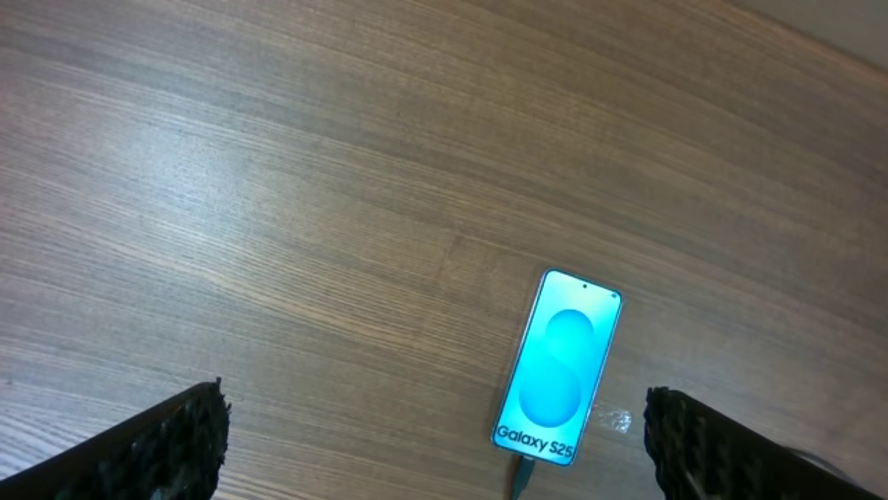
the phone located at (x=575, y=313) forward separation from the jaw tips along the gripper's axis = 23.3 centimeters
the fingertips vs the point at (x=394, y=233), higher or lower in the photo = lower
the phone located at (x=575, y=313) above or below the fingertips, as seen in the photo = above
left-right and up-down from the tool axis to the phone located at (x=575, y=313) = right 10.5 centimeters; down 13.2 centimeters
